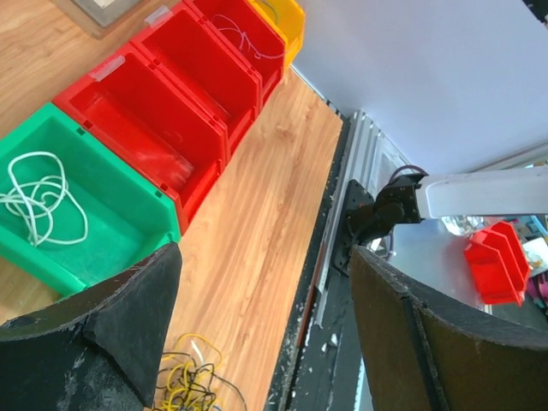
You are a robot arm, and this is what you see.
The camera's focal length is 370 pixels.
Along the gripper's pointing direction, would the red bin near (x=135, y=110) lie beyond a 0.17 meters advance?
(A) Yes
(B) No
(A) Yes
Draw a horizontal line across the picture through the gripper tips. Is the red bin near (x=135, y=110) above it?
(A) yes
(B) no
(A) yes
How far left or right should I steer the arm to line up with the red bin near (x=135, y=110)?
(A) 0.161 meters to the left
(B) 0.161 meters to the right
(A) 0.161 meters to the left
